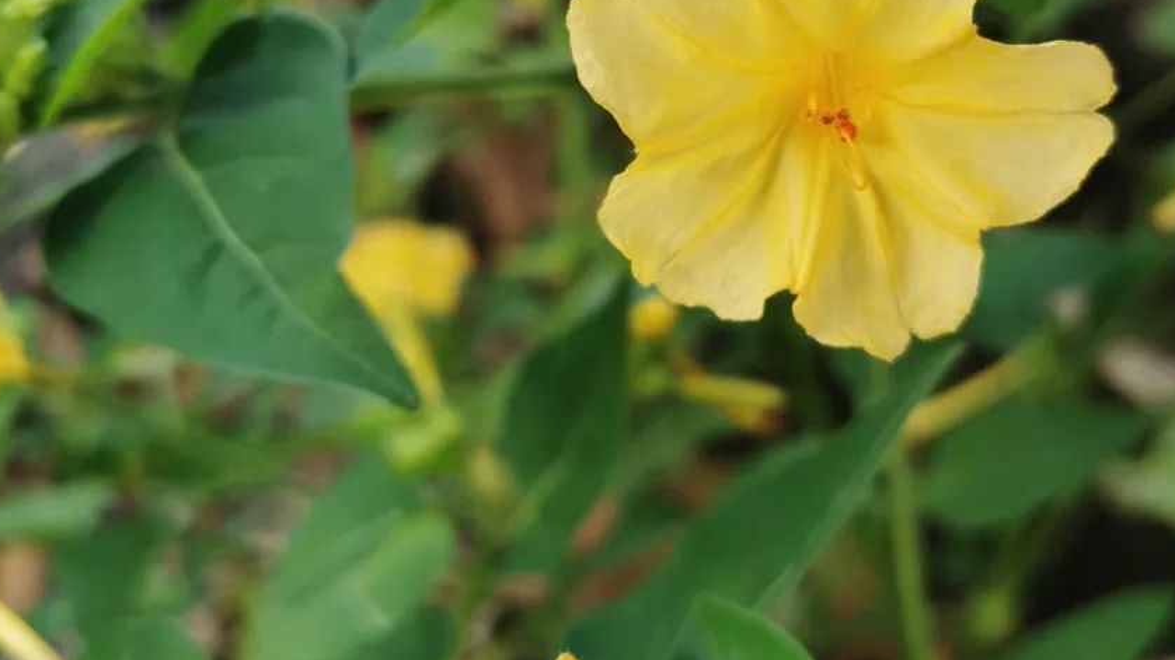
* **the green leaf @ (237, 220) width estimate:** 19 mm
